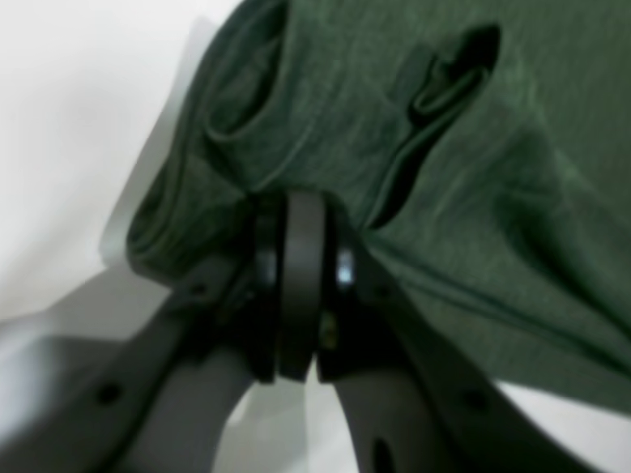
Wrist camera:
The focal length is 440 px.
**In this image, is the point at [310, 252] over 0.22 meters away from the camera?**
nope

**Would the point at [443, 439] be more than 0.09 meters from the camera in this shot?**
nope

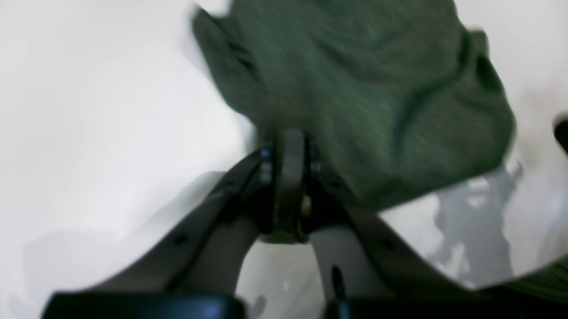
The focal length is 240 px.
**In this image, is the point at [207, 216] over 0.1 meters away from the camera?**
nope

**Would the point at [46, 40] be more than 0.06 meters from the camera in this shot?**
yep

